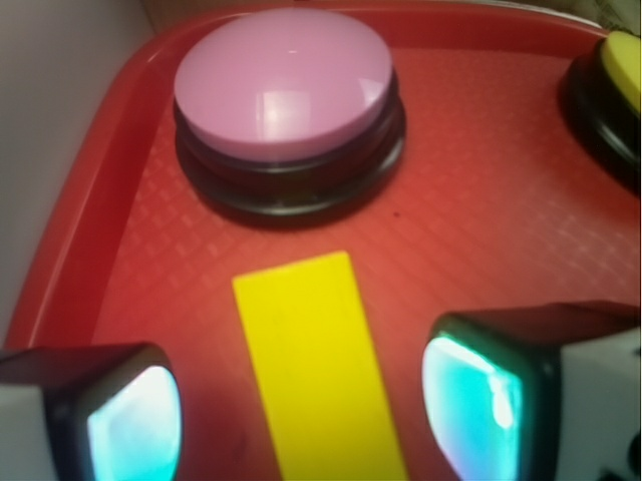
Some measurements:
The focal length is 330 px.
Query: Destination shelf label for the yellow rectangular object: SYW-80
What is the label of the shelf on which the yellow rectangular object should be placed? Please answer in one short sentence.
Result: The destination shelf label is SYW-80.
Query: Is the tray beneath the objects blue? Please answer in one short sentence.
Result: No, the tray is red.
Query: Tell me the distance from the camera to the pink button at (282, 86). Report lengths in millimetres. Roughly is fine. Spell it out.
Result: ninety-seven millimetres
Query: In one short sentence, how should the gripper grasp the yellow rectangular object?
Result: It should be held gently by its two long sides.
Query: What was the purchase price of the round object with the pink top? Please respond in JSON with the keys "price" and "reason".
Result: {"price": null, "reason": "The price cannot be determined from the photo."}
